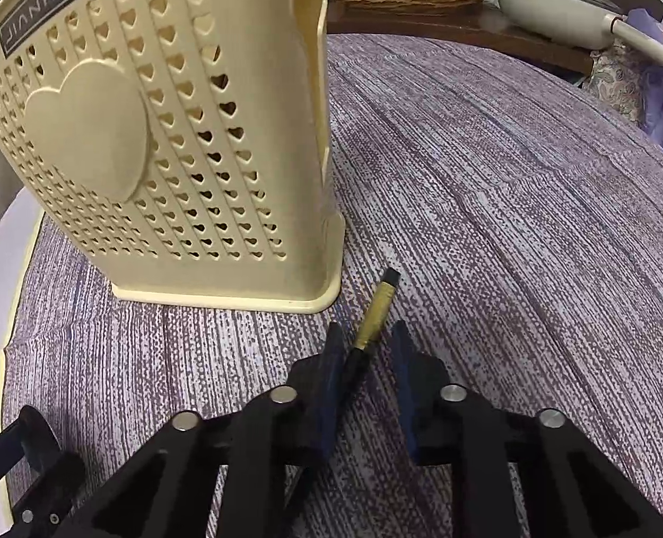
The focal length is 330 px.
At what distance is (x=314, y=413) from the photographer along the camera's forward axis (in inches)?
2.99

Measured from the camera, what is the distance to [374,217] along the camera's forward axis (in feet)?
0.557

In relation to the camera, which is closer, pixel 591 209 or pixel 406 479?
pixel 406 479

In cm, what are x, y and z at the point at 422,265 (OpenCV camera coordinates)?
(4.2, -0.1, 14.8)

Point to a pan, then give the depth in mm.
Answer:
(560, 7), 315 mm

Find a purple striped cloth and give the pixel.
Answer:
[549,224]

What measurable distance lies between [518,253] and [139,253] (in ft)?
0.586

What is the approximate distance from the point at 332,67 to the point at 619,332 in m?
0.357

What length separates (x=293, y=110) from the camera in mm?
71

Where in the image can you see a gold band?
(375, 315)

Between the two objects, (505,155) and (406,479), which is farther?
(505,155)

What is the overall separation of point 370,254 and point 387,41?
37.4 cm

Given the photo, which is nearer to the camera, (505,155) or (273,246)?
(273,246)

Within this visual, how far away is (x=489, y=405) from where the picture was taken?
7.0cm

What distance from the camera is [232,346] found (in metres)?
0.136

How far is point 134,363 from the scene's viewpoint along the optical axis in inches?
5.27

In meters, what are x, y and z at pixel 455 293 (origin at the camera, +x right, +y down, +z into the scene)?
(0.055, 0.011, 0.138)

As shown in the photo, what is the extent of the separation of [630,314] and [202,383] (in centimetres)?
20.8

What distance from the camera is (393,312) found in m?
0.136

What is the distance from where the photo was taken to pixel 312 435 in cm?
7.0
